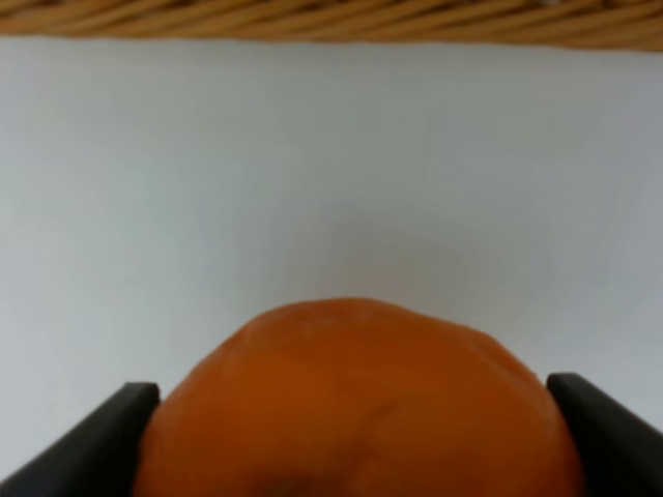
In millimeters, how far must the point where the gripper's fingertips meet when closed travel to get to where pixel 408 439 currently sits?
33

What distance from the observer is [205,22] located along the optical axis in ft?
0.608

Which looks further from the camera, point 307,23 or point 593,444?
point 307,23

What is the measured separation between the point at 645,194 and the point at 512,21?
0.069 m

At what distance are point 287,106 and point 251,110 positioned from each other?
0.011 meters

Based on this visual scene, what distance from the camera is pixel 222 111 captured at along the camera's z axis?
19.7cm

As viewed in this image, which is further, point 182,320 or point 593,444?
point 182,320

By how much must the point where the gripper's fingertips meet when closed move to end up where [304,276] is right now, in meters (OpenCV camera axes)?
(-0.013, -0.023, 0.080)

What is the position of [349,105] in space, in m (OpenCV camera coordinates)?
(0.006, -0.046, 0.197)

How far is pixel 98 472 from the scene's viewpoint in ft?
0.347

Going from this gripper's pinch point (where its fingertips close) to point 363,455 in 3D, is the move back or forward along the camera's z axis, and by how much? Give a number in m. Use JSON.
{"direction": "back", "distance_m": 0.033}

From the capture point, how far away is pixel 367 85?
19.6 centimetres

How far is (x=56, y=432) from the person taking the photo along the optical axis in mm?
98

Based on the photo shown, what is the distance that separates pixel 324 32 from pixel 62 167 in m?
0.091

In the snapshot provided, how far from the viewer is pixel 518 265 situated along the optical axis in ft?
0.656

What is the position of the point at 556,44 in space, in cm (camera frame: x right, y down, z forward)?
(6.9, -6.4, 19.2)

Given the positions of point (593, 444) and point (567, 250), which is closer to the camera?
point (593, 444)

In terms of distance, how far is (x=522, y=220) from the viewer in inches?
7.84

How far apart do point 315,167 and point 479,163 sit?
2.04 inches

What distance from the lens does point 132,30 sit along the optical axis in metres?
0.190

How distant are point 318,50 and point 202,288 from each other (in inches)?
3.28

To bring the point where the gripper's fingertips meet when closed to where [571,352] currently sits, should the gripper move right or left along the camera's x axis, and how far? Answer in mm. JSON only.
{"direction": "right", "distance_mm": 73}

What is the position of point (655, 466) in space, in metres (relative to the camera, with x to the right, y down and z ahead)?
(0.048, 0.032, 0.094)

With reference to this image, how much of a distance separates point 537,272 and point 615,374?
0.042 m

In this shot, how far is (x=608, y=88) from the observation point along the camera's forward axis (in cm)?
19.7
